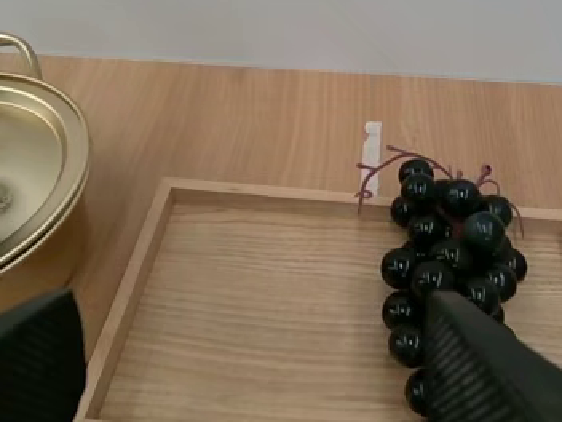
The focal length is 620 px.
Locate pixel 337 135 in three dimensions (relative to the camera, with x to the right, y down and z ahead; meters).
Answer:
(0.042, -0.056, 0.447)

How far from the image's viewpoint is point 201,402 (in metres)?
0.319

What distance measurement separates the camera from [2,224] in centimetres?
31.8

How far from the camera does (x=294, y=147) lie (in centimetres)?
44.1

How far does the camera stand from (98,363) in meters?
0.319

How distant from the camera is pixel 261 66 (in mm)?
501

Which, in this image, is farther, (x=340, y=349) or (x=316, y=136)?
(x=316, y=136)

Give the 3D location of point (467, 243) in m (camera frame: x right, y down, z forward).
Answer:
(0.094, 0.016, 0.308)

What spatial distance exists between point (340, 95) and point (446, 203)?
0.171 m

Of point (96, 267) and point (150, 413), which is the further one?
point (96, 267)

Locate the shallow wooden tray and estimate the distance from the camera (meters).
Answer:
[130,291], 0.345 meters

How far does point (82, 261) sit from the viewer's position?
38.9 cm

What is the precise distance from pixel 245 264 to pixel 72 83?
237 millimetres

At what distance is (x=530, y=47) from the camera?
445 millimetres

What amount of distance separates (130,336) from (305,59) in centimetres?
25.7

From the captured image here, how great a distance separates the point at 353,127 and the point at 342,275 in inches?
5.32

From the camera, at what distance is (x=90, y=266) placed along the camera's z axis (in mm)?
387

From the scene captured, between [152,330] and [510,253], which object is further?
[152,330]
